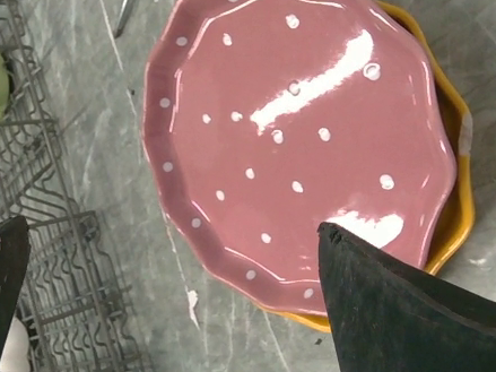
(1) If each half of the frame held a separate inventory, which half's inventory, left or right, would contain the yellow plate located at x=453, y=226?
1. right 2. left
Solution: 1. right
(2) Imagine arms parked at each side of the frame. Which arm, right or left, would need to stretch more to reach the yellow plate located at x=453, y=226?
1. right 2. left
Solution: 2. left
